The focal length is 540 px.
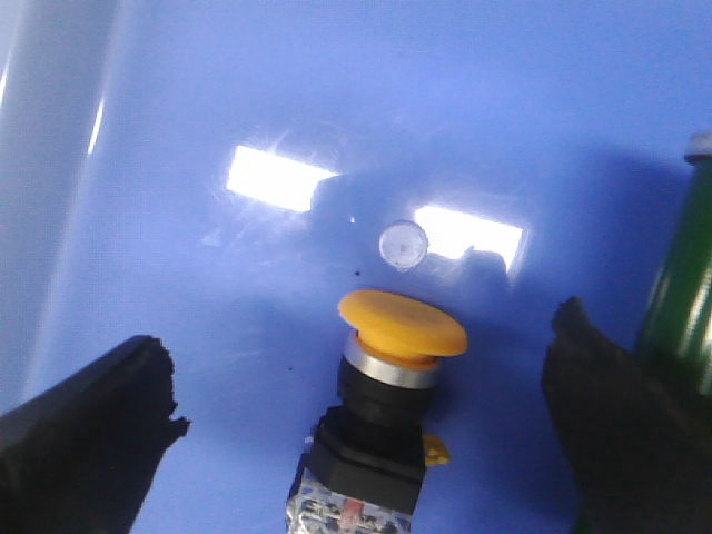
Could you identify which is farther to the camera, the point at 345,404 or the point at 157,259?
the point at 157,259

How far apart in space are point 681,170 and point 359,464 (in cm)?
13.4

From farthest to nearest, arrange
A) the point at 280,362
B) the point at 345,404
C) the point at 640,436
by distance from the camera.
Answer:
the point at 280,362 → the point at 345,404 → the point at 640,436

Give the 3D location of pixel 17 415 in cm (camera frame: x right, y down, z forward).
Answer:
(-4.6, 2.4, 7.5)

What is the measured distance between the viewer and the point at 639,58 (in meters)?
0.173

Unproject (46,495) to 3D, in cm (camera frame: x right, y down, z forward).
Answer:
(-3.9, 3.2, 6.9)

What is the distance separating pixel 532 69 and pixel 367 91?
5.3 centimetres

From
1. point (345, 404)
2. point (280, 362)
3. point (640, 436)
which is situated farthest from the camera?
point (280, 362)

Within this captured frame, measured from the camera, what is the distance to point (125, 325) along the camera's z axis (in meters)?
0.185

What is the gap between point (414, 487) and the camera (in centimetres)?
15.2

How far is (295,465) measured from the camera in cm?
18.5

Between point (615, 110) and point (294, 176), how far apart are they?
4.12 inches

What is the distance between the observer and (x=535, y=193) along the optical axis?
17.6cm

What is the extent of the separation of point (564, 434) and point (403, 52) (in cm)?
12.4

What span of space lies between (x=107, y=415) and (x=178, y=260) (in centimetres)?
10.3

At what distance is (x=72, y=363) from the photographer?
0.185m

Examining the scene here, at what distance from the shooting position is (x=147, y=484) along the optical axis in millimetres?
97

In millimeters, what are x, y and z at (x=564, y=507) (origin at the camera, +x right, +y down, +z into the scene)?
(68, 87, 181)

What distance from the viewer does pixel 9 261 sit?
0.541 feet

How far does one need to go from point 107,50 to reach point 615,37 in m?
0.160

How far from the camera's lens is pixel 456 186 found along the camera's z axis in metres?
0.178

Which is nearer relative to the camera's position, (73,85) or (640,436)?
(640,436)

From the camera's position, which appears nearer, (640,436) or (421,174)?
(640,436)
